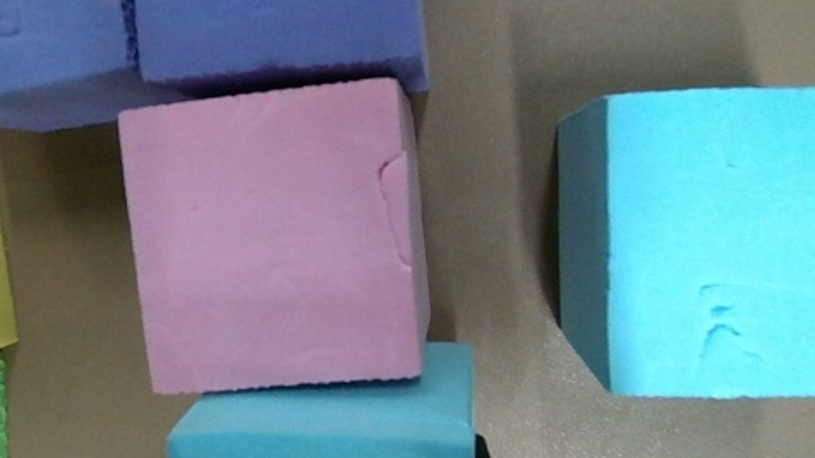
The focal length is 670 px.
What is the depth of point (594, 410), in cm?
19.2
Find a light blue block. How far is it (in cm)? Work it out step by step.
Pixel: (742, 225)
Endpoints: (740, 89), (743, 394)
Apparent span = sqrt((743 - 740)**2 + (394 - 89)**2) = 305 px
Physical span ~ 6.1 cm
Distance = focal length * physical span / apparent span = 670 * 6.1 / 305 = 13.4 cm
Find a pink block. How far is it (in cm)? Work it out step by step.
Pixel: (277, 222)
Endpoints: (263, 93), (293, 383)
Apparent span = sqrt((293 - 263)**2 + (383 - 93)**2) = 292 px
Physical span ~ 6.1 cm
Distance = focal length * physical span / apparent span = 670 * 6.1 / 292 = 14.0 cm
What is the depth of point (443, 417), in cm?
12.8
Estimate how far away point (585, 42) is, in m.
0.189
